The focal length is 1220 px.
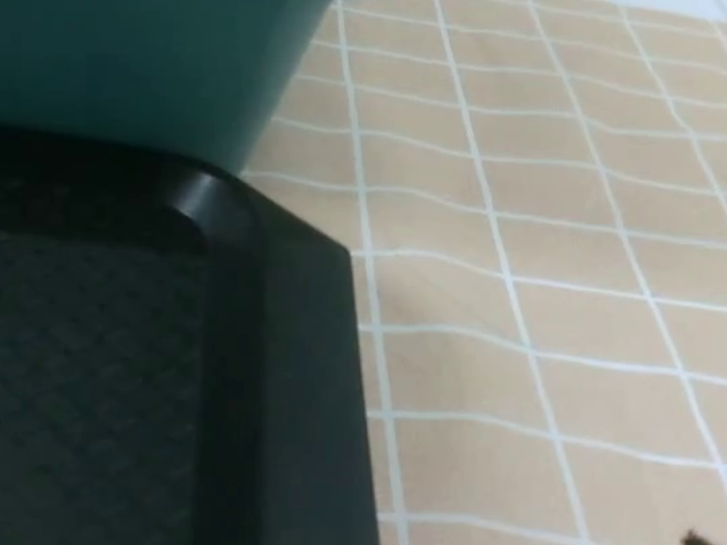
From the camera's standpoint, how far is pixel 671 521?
329 mm

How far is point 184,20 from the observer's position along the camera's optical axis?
1.184 feet

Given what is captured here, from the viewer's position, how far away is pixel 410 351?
14.44 inches

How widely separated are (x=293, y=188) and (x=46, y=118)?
0.293 ft

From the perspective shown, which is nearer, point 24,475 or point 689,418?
point 24,475

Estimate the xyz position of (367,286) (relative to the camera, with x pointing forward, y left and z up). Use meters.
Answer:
(0.388, -0.001, -0.005)

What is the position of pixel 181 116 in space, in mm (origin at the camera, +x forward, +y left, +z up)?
(393, 59, 50)

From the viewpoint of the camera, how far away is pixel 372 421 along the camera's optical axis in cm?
33.8

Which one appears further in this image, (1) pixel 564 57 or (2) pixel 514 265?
(1) pixel 564 57

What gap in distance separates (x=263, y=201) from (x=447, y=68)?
18.4 centimetres

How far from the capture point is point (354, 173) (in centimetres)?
44.4

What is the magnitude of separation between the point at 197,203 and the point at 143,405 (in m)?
0.093

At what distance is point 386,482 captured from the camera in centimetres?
32.0

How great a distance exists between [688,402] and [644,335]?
1.24 inches

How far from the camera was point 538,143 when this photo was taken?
1.613ft

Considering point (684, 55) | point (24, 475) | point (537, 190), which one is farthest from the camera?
point (684, 55)

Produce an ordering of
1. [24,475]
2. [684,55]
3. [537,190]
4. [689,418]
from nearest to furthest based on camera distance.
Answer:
[24,475] < [689,418] < [537,190] < [684,55]

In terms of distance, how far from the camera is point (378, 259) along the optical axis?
1.322 ft

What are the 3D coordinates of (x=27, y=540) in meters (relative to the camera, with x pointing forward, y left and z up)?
(0.270, 0.076, -0.061)

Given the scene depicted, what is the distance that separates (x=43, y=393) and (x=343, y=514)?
3.68 inches

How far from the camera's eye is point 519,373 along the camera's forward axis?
369 millimetres

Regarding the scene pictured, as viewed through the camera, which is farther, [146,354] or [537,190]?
[537,190]

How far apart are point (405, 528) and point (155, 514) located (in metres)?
0.064
